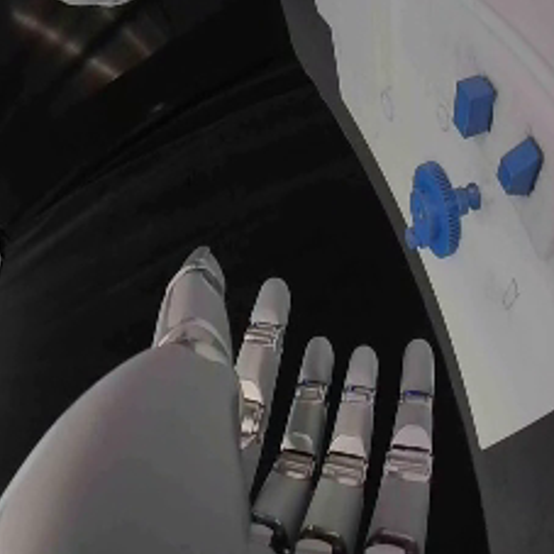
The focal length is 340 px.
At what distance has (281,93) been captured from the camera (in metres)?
0.983

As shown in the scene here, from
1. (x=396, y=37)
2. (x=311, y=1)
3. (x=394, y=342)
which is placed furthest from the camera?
(x=394, y=342)

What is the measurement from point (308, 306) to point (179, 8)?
0.774 m

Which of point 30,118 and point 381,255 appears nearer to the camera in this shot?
point 381,255

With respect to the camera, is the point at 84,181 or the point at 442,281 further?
the point at 84,181

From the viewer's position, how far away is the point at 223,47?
0.964 meters

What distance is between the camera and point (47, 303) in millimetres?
985

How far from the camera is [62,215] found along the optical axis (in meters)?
1.143

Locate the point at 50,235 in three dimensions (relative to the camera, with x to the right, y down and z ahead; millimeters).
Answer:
(-907, -166, 1128)

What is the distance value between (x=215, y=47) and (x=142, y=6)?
245 millimetres

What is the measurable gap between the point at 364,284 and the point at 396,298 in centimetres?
7.1

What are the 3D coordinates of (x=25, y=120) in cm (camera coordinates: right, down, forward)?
(-89.0, -51.9, 95.1)

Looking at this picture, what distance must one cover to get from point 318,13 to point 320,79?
0.398 ft

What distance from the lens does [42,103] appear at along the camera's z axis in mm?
932

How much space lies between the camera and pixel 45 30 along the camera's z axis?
0.768 metres

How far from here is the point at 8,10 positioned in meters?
0.679

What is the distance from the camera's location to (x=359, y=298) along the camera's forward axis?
700 mm

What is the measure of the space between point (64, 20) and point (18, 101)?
0.332 metres

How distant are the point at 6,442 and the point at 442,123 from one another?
1.308 metres

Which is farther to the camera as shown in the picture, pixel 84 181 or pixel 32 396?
pixel 84 181

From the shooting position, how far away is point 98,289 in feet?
3.033

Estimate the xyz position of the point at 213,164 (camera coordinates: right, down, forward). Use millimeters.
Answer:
(-177, -269, 958)

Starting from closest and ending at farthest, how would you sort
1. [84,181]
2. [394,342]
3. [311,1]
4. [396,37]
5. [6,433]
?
[396,37] < [311,1] < [394,342] < [6,433] < [84,181]
